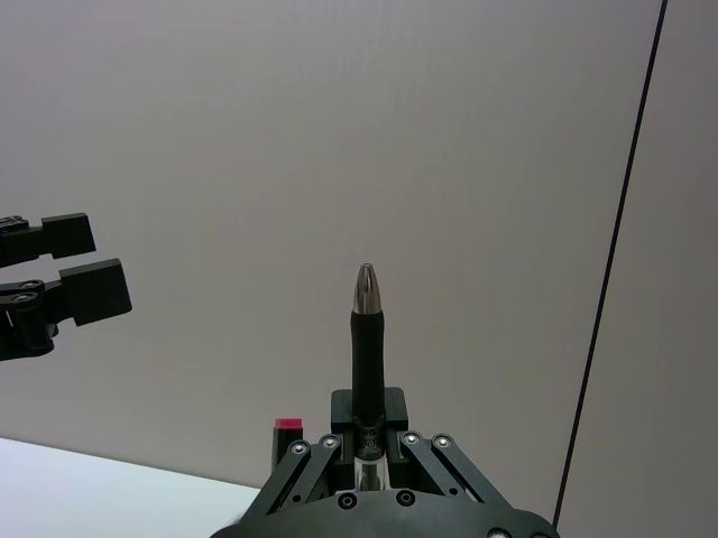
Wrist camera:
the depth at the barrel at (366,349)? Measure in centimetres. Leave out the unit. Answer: 13.9
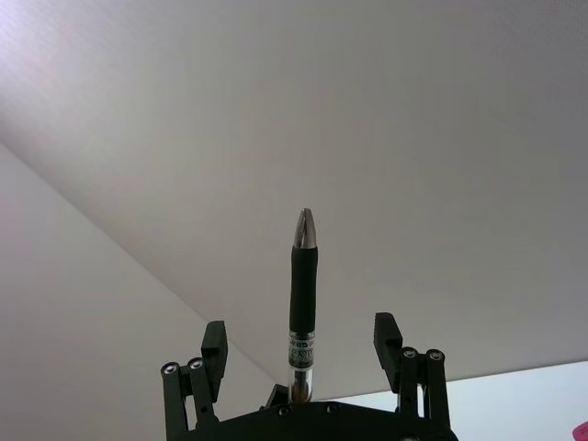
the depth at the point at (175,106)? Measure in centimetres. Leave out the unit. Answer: 39.9
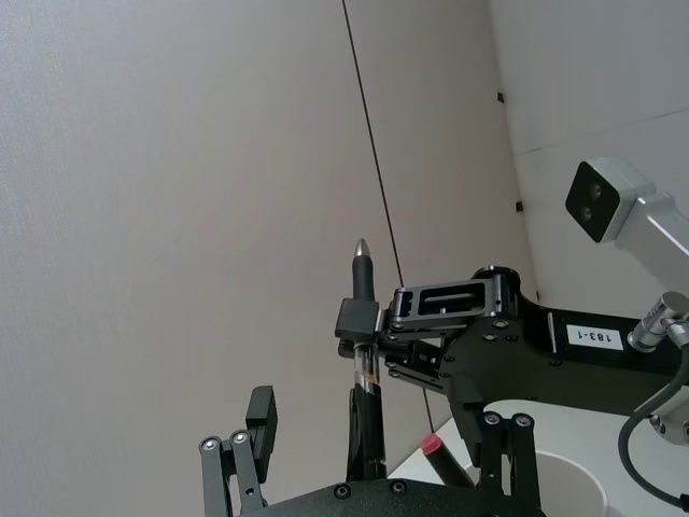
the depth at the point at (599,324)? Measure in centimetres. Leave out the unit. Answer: 18.3
